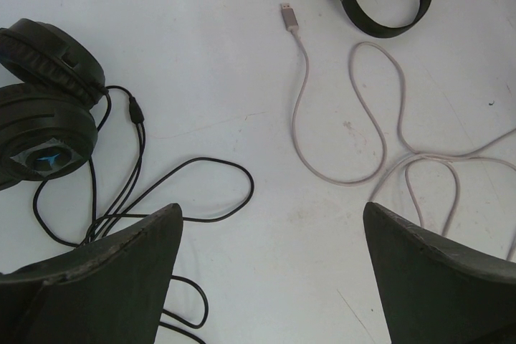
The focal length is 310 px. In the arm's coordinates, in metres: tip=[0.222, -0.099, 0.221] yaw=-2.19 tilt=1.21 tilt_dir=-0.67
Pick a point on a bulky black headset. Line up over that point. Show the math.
Bulky black headset: pixel (34, 127)
Where the gripper would land: (252, 247)
Error right in the picture ~ -0.198 m
Error up in the picture ~ 0.092 m
Picture right, in the arm's axes = (cos(yaw), sin(yaw)) = (cos(-2.19), sin(-2.19)) = (-0.580, -0.814)
Picture up, in the arm's axes = (-sin(yaw), cos(yaw)) = (0.814, -0.580)
Move = error right * picture right + error up * picture up = -0.198 * (-0.580, -0.814) + 0.092 * (0.814, -0.580) = (0.190, 0.108) m
Target = tip + move = (0.222, -0.099) + (0.190, 0.108) = (0.412, 0.009) m
Length of the move = sqrt(0.190**2 + 0.108**2) = 0.219 m
Lined up before the move (within 0.02 m)? 0.219 >= 0.02, so no
